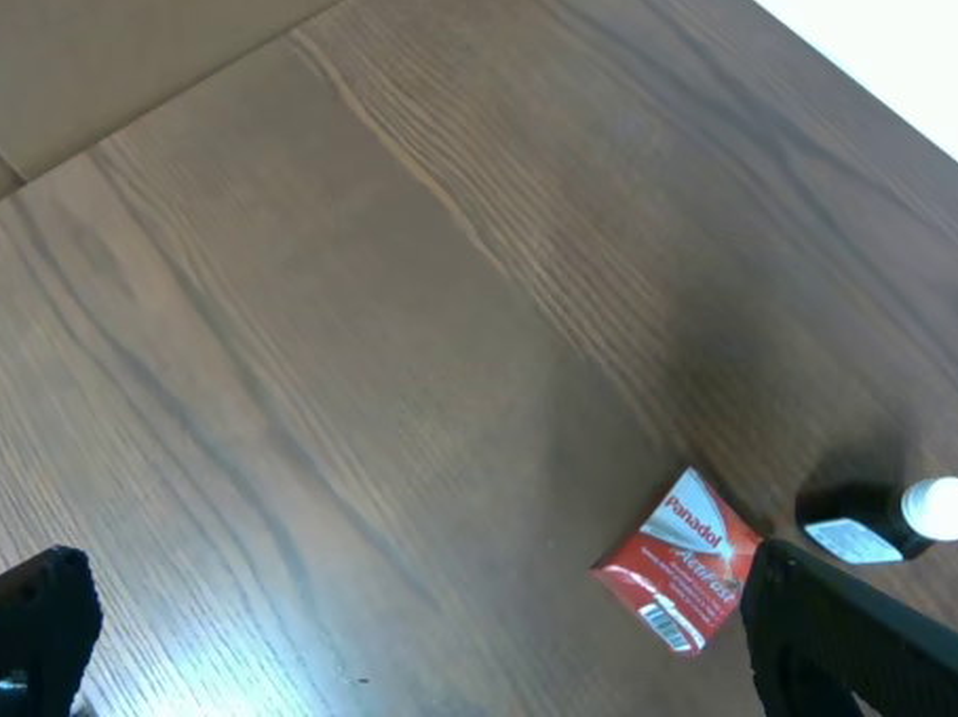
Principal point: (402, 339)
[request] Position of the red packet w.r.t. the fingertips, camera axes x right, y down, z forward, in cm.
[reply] (16.1, 10.1, 30.2)
